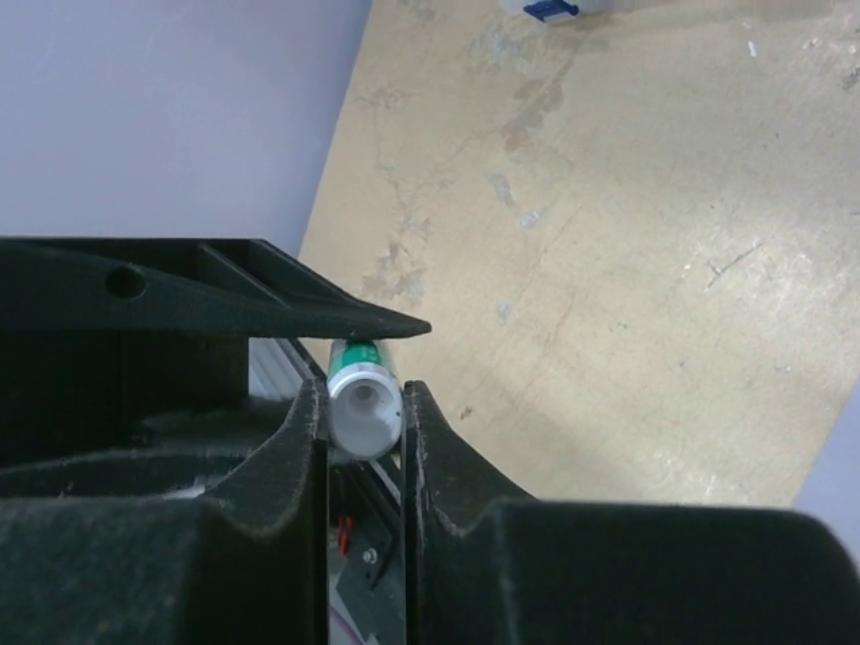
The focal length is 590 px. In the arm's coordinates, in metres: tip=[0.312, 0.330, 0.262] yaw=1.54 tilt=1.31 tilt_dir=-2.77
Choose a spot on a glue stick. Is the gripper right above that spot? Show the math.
Glue stick: at (366, 402)
Spot straight below the gripper: (783, 462)
Gap right in the picture: about 0.010 m, ignoring height (the point only appears left of the landing spot because of the viewpoint)
Gap up in the picture: about 0.006 m
Picture right, in the arm's axes = (cos(yaw), sin(yaw)) = (cos(1.54), sin(1.54)) = (0.031, 1.000)
Picture up, in the arm's axes = (-sin(yaw), cos(yaw)) = (-1.000, 0.031)
Move = gap right * picture right + gap up * picture up = 0.010 * (0.031, 1.000) + 0.006 * (-1.000, 0.031) = (-0.006, 0.010) m
Goal = tip + move = (0.312, 0.330) + (-0.006, 0.010) = (0.306, 0.340) m
Length of the move = sqrt((-0.006)^2 + 0.010^2) = 0.012 m
Lined up (within 0.02 m)? 0.012 < 0.02, so yes
